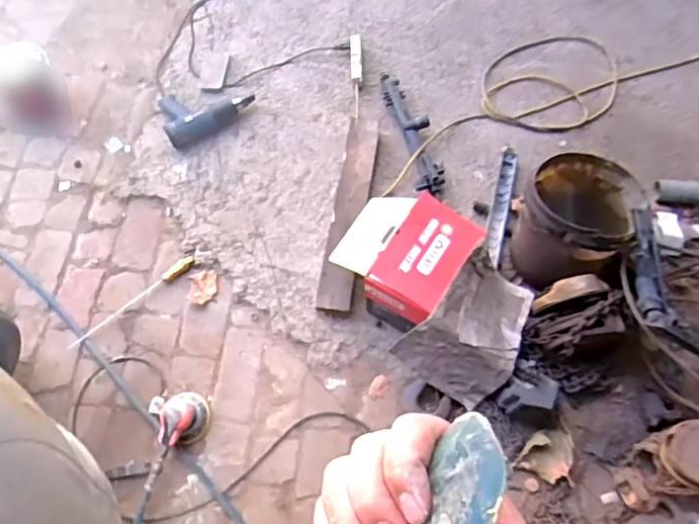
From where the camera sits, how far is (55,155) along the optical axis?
1667 millimetres

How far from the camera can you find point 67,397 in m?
1.417

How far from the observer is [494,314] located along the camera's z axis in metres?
1.365

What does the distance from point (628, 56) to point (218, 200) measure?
130.5 centimetres

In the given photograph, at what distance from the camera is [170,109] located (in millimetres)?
1682

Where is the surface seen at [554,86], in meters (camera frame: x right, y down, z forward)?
(0.608, -0.522, 1.737)

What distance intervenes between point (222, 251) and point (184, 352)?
28.0 centimetres

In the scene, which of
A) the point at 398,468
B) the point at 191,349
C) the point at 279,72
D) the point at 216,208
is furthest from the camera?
the point at 279,72

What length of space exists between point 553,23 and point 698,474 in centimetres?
135.7

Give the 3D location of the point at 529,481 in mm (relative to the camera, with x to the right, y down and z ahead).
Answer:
(403, 494, 1310)

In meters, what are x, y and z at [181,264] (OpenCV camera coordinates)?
(-0.442, 0.007, 1.527)

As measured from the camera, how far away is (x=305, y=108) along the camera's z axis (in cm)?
172.0

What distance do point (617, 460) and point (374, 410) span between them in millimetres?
559

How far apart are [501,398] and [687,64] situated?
1217 mm

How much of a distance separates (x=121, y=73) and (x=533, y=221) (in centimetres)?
132.0

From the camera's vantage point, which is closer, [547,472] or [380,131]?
[547,472]

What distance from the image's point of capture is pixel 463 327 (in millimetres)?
1283

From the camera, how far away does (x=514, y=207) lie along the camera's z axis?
1.533 meters

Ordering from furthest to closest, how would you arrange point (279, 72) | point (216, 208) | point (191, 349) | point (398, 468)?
point (279, 72) → point (216, 208) → point (191, 349) → point (398, 468)

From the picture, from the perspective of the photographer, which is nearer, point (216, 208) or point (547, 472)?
point (547, 472)

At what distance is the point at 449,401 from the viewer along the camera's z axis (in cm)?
135.9

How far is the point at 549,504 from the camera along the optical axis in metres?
1.292

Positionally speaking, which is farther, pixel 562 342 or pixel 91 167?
pixel 91 167
